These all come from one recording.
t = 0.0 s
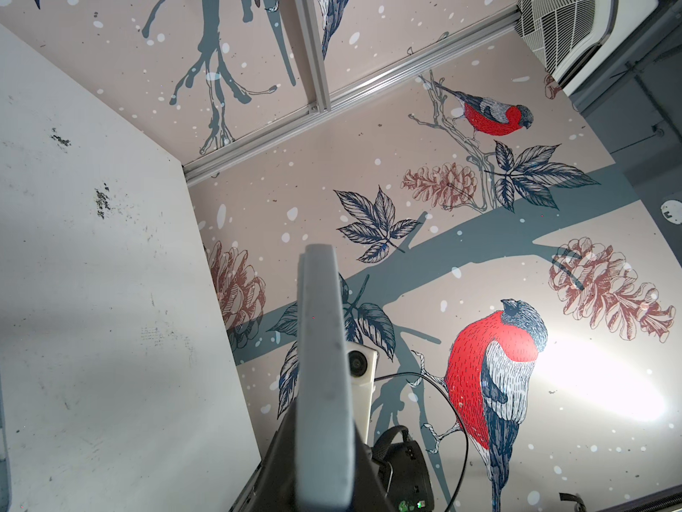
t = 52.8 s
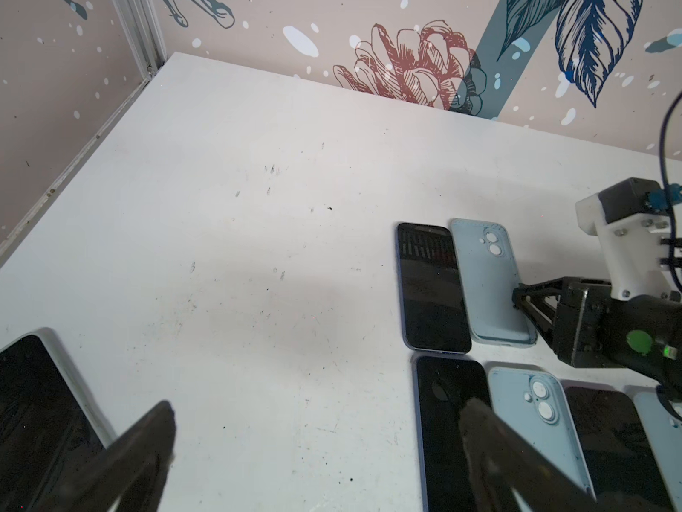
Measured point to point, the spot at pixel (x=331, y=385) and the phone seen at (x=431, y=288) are 150 millimeters apart.
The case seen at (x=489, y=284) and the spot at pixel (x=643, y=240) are 138 millimeters apart.
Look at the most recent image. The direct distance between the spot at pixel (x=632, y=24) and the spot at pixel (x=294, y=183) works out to 513 millimeters.
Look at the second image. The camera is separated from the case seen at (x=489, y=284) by 363 millimeters.
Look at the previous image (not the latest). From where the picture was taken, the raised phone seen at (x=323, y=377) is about 70 millimeters away.
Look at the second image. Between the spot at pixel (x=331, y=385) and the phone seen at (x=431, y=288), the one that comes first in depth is the spot at pixel (x=331, y=385).
